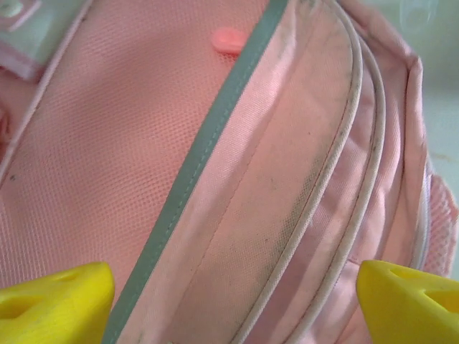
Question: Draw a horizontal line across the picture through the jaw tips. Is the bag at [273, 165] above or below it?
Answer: above

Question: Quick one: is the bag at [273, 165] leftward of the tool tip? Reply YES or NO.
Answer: NO

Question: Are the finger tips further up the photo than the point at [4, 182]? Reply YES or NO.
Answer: NO

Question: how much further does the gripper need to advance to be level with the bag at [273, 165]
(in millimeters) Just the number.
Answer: 45

